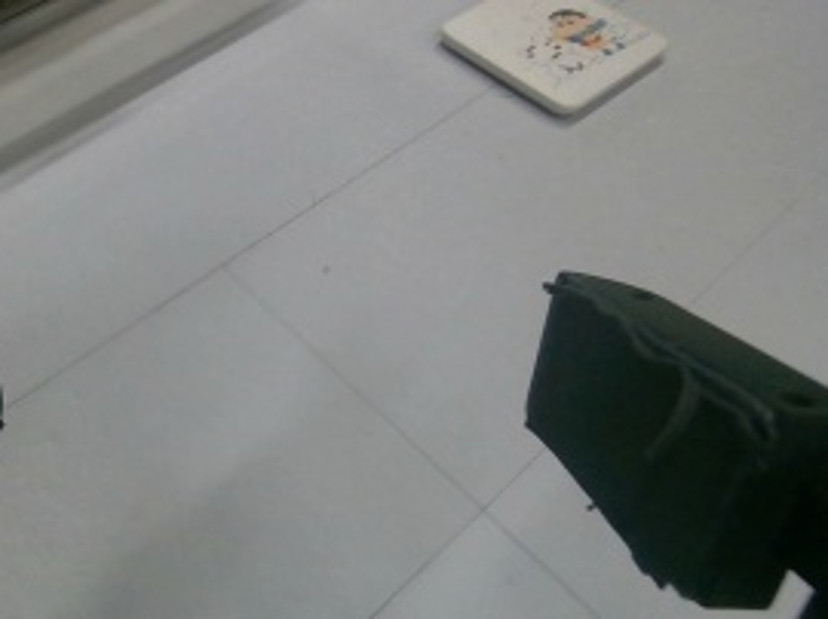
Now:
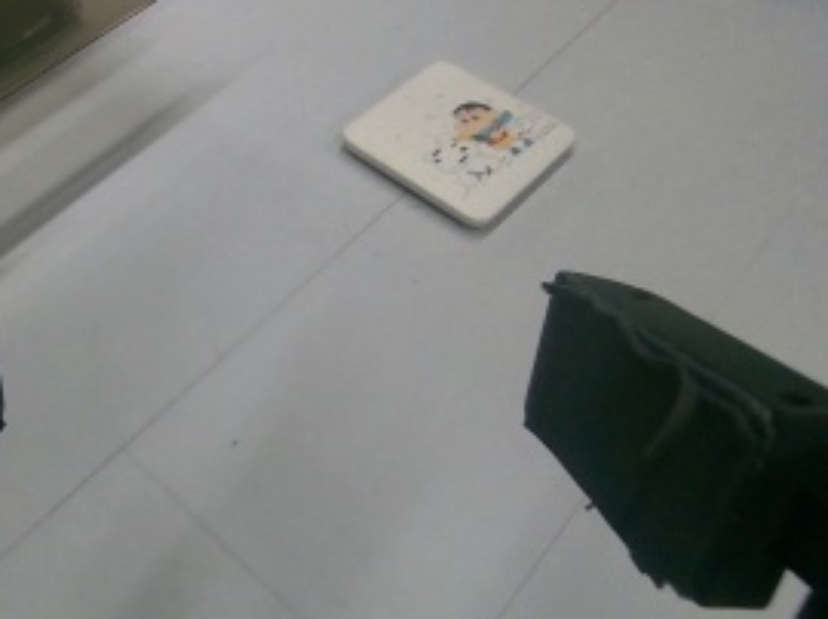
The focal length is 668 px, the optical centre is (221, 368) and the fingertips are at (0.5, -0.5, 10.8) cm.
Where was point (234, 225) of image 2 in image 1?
[334, 97]
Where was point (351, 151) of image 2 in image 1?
[447, 46]
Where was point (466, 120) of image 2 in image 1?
[561, 24]
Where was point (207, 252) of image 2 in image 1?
[306, 118]
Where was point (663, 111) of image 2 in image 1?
[757, 32]
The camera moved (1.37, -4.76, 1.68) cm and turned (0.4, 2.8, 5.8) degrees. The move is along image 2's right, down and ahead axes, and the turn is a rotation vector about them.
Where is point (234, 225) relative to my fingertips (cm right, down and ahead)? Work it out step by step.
In image 1: (334, 97)
Lens distortion: small
Without the rotation = (334, 97) rotated by (-0.4, -2.8, -5.8) degrees = (273, 96)
Parallax in y = 96 - 225 = -129 px
Pixels from centre = 96 - 368 = -272 px
Depth = (focal length * move down - pixels from centre * move ahead) / parallax = (668 * (-4.76) - (-272) * 1.68) / (-129) = (-3179.68 - (-456.96)) / (-129) = -2722.72 / (-129) = 21.1 cm
Right of the camera = (x - centre x) * depth / focal length = (234 - 221) * 21.1 / 668 = 0.4 cm
Down from the camera = (y - centre y) * depth / focal length = (225 - 368) * 21.1 / 668 = -4.5 cm
From the fingertips = (right, down, depth) - fingertips = (0.4, -4.5, 21.1) - (0.5, -0.5, 10.8) = (-0.1, -4.0, 10.3) cm
Between the fingers? no
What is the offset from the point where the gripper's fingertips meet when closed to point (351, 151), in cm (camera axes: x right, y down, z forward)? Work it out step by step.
In image 1: (447, 46)
Lens distortion: small
Without the rotation = (447, 46) rotated by (-0.4, -2.8, -5.8) degrees = (378, 37)
Parallax in y = 37 - 151 = -114 px
Pixels from centre = 37 - 368 = -331 px
Depth = (focal length * move down - pixels from centre * move ahead) / parallax = (668 * (-4.76) - (-331) * 1.68) / (-114) = (-3179.68 - (-556.08)) / (-114) = -2623.6 / (-114) = 23.0 cm
Right of the camera = (x - centre x) * depth / focal length = (351 - 221) * 23.0 / 668 = 4.5 cm
Down from the camera = (y - centre y) * depth / focal length = (151 - 368) * 23.0 / 668 = -7.5 cm
From the fingertips = (right, down, depth) - fingertips = (4.5, -7.5, 23.0) - (0.5, -0.5, 10.8) = (4.0, -7.0, 12.2) cm
Between the fingers? no
